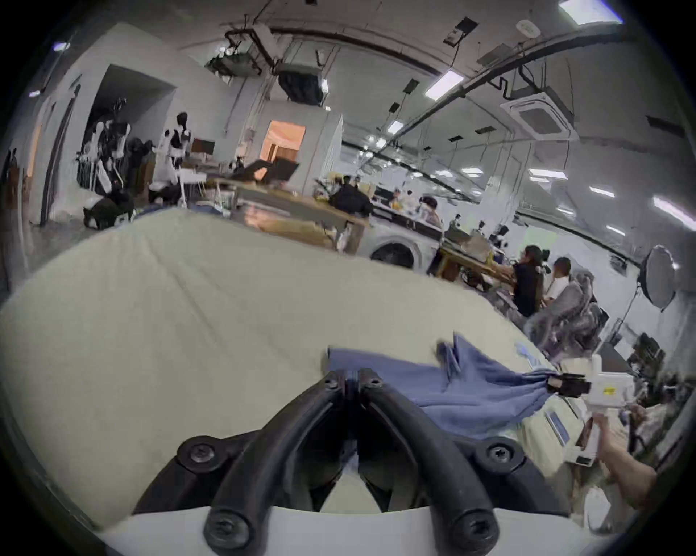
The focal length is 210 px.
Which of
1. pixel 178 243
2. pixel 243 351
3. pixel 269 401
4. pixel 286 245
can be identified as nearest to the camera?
pixel 269 401

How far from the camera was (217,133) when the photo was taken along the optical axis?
3.743m

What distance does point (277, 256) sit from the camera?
71.3 centimetres

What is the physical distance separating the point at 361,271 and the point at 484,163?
25.944ft

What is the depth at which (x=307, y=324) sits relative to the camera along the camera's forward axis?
0.431 metres

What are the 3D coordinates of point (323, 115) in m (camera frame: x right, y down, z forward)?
(-0.709, -4.688, 4.697)

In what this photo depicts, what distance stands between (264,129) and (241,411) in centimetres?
664.0

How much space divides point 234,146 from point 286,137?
59.33 inches

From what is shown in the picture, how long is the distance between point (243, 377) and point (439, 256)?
1610 millimetres

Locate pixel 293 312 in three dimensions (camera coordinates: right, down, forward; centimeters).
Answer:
(-12.4, 7.7, 45.1)

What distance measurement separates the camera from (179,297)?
0.333 m

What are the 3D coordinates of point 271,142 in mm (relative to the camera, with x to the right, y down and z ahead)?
(-2204, -3924, 4854)

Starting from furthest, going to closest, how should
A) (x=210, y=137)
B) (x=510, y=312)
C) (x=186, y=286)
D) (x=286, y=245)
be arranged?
(x=210, y=137), (x=510, y=312), (x=286, y=245), (x=186, y=286)

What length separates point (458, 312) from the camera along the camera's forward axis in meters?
0.823

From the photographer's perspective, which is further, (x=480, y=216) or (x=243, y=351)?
(x=480, y=216)

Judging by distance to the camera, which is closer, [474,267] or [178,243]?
[178,243]

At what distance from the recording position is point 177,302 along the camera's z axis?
12.52 inches

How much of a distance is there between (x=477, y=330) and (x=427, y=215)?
101.3cm

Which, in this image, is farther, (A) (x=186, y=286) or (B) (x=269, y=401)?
(A) (x=186, y=286)

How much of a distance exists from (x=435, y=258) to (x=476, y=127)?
7735 millimetres

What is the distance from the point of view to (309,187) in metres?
5.533

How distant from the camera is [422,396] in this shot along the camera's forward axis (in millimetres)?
281

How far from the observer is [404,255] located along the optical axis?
148.6 centimetres
